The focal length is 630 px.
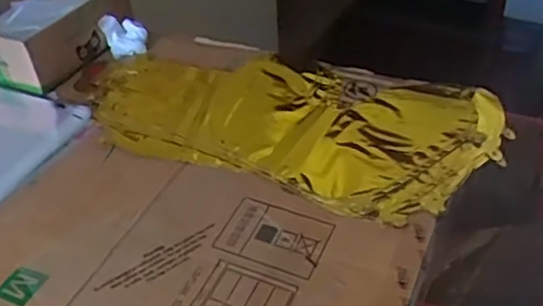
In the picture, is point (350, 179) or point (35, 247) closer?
point (35, 247)

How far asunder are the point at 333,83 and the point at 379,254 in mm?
275

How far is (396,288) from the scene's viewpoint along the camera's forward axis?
514 mm

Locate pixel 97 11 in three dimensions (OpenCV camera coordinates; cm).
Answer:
(-22.2, -18.0, 80.0)

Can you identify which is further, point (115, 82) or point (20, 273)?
point (115, 82)

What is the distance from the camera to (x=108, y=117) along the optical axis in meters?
0.710

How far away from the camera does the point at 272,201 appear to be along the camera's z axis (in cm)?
59.1

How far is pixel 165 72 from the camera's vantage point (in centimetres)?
78.2

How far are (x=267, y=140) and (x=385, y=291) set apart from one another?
0.258 m

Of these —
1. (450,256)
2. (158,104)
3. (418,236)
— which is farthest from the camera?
(450,256)

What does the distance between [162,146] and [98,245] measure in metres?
0.144

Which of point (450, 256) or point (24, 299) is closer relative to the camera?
point (24, 299)

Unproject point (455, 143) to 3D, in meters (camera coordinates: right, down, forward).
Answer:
(0.194, -0.010, 0.660)

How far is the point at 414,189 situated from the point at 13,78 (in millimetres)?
484

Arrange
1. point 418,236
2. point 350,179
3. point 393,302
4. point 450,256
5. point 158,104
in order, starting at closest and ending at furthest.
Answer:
point 393,302, point 418,236, point 350,179, point 158,104, point 450,256

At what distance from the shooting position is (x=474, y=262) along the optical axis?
856 millimetres

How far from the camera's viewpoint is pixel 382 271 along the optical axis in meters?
0.527

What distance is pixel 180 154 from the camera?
2.099 ft

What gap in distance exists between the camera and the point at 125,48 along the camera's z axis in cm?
81.7

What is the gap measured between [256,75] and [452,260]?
15.81 inches

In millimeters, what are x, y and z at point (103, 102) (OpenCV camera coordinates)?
(-195, -59, 731)

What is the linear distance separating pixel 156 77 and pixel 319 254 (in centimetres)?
34.6

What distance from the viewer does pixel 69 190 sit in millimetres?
609
